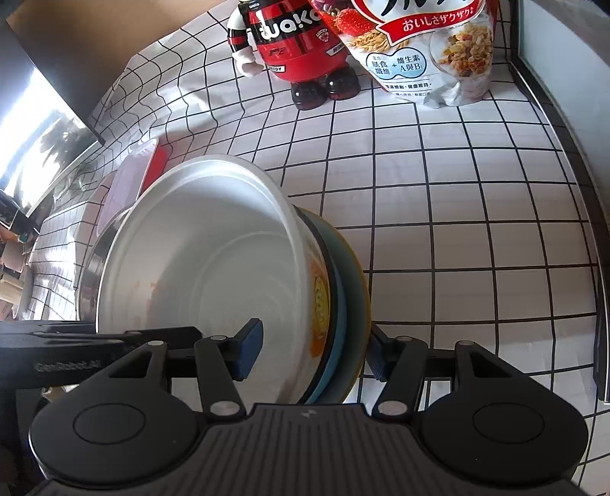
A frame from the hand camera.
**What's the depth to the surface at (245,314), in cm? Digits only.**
14.9

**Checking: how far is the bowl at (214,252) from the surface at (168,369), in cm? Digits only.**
8.9

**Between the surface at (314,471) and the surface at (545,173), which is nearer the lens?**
surface at (314,471)

